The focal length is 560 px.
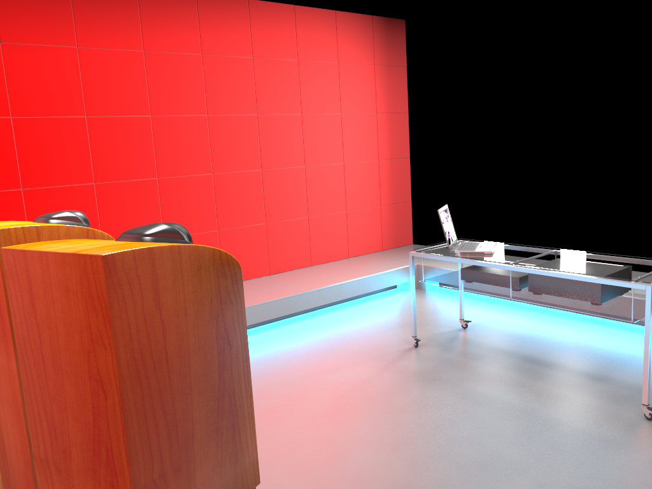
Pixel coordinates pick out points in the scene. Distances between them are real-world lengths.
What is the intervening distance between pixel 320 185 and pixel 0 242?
4717 mm

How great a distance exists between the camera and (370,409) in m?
3.06

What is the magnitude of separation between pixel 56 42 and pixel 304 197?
8.15ft

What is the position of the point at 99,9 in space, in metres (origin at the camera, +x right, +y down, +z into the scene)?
(-1.69, -1.76, 4.22)

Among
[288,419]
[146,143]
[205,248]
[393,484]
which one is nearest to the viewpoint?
[205,248]

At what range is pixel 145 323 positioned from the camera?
670 millimetres

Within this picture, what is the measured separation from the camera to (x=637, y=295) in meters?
3.19

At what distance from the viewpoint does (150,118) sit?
4.53 m

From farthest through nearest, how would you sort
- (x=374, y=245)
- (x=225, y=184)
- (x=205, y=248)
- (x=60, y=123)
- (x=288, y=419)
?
(x=374, y=245)
(x=225, y=184)
(x=60, y=123)
(x=288, y=419)
(x=205, y=248)

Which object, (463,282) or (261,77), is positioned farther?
(261,77)

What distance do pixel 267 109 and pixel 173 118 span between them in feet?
3.03

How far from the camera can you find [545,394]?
3107mm

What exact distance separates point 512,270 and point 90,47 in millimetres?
3417

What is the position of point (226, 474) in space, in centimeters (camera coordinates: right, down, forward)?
(-14, 33, 81)

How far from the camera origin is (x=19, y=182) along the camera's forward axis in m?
3.99

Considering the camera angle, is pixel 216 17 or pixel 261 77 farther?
pixel 261 77

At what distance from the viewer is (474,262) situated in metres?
3.44

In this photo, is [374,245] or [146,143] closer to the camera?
[146,143]

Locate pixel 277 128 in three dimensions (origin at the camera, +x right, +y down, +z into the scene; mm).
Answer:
(-456, -1083, 5289)

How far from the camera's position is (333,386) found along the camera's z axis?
3.37 meters

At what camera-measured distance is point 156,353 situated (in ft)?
2.26

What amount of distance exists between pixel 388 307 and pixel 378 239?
1.43 m

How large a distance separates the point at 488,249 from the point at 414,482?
168cm
